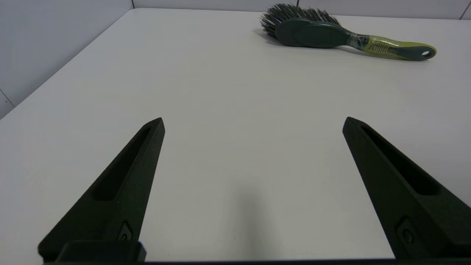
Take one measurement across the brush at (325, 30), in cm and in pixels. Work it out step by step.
Real span ≈ 30.2 cm
Endpoints: (260, 19), (436, 50)
Apparent span = √((436 − 260)² + (50 − 19)²) = 179 px
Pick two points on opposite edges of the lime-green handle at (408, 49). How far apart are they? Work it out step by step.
Real span ≈ 11.5 cm
Endpoints: (367, 43), (435, 54)
Apparent span = √((435 − 367)² + (54 − 43)²) = 69 px
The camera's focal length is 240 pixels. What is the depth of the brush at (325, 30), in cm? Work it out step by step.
Depth = focal length × real span / apparent span = 240 × 30.2 / 179 = 40.5 cm
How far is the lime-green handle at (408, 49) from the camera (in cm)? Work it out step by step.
Depth = focal length × real span / apparent span = 240 × 11.5 / 69 = 40.0 cm
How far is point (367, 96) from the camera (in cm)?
32.4
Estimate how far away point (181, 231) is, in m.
0.180
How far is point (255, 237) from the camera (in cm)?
17.8
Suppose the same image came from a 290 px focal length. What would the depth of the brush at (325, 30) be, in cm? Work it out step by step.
Depth = focal length × real span / apparent span = 290 × 30.2 / 179 = 48.9 cm
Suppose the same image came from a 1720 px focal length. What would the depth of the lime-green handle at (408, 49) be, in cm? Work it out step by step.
Depth = focal length × real span / apparent span = 1720 × 11.5 / 69 = 286.7 cm
